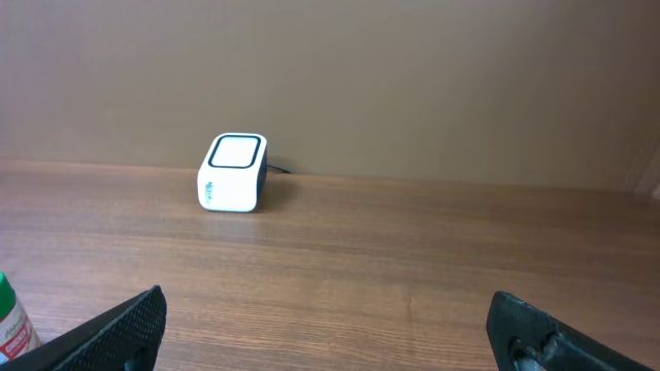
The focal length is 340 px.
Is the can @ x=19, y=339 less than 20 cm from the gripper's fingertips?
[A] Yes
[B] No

B

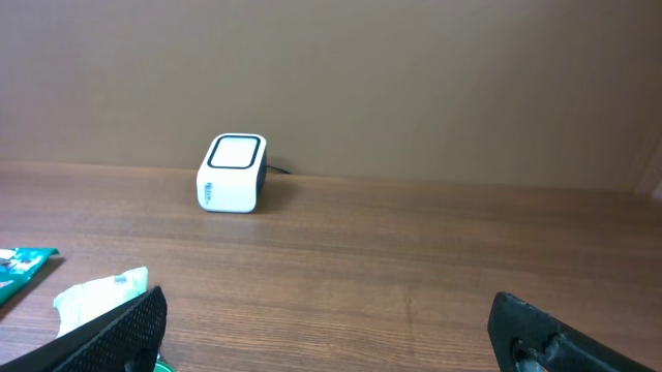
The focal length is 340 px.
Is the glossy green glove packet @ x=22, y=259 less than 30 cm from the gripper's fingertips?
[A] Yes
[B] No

B

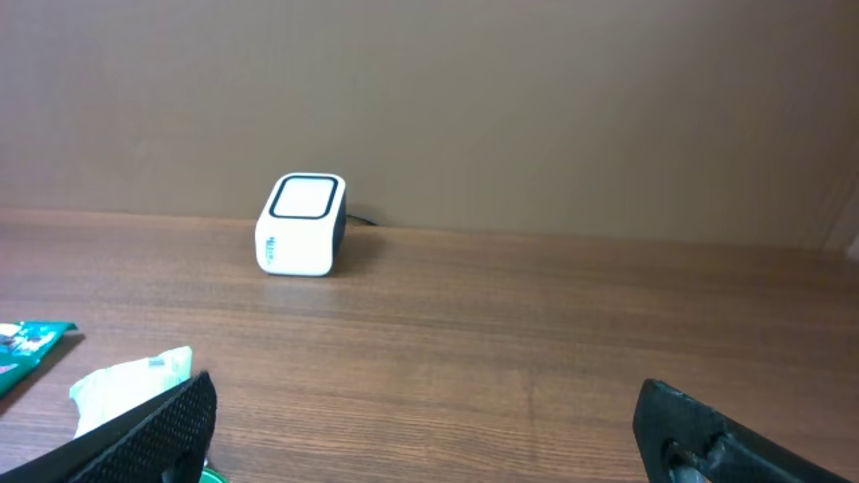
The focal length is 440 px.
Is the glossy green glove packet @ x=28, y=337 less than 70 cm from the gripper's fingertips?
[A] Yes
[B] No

A

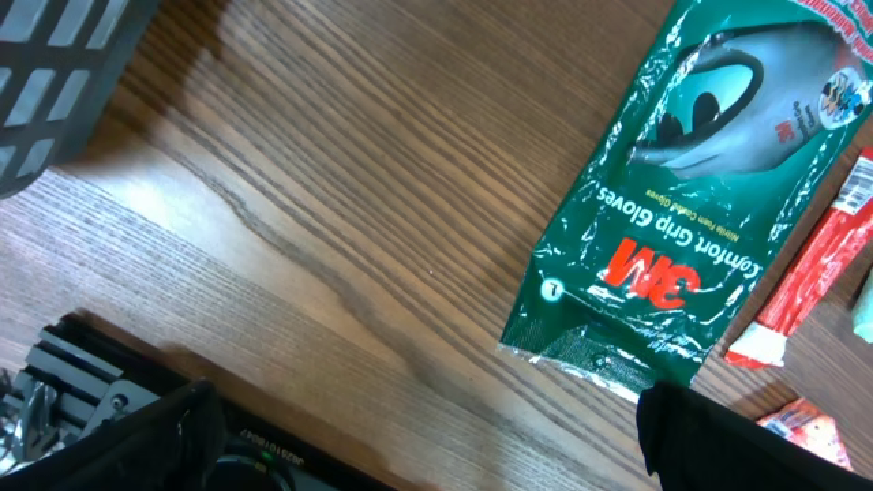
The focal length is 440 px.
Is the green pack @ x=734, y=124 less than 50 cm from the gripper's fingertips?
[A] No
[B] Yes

B

